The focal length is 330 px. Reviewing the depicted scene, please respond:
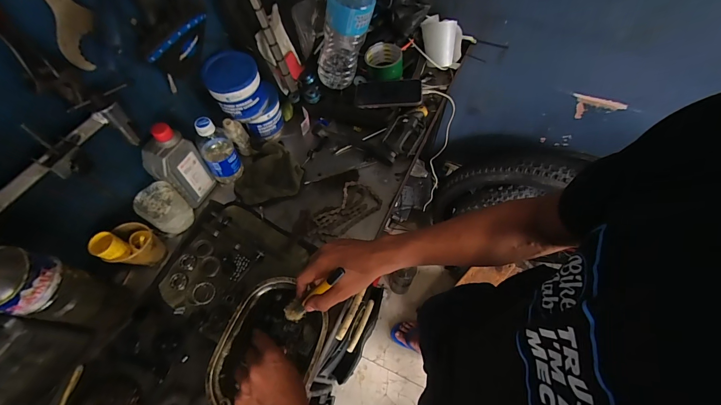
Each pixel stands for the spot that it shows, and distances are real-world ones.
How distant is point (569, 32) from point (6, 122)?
3.611ft

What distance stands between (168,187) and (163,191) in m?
0.016

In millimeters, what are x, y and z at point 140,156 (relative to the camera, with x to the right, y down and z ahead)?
(-381, -80, 562)

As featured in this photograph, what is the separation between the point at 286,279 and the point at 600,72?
975mm

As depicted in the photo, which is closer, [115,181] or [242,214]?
[115,181]

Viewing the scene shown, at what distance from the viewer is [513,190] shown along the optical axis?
107.6 cm

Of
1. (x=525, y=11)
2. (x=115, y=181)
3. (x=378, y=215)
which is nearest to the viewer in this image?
(x=115, y=181)

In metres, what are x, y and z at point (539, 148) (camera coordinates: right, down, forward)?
(0.612, -0.184, 1.115)

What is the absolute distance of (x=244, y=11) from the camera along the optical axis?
61.0 centimetres

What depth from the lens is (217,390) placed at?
502 mm

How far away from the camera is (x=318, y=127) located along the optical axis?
73.1 centimetres

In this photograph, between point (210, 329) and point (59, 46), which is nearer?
point (59, 46)

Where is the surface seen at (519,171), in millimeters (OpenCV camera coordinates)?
(493, -96, 1008)

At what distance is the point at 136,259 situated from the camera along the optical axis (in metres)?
0.556

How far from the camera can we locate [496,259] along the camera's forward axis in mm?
458

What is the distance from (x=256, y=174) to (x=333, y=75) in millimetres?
290

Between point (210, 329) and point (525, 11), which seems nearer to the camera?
point (210, 329)

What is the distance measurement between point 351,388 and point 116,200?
1.084 metres

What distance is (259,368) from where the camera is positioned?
419 mm

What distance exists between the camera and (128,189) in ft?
1.824

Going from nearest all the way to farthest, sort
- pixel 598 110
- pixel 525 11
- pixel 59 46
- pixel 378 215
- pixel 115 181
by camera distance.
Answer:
pixel 59 46 → pixel 115 181 → pixel 378 215 → pixel 525 11 → pixel 598 110

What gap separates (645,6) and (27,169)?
121.9 cm

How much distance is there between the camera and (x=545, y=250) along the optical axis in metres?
0.438
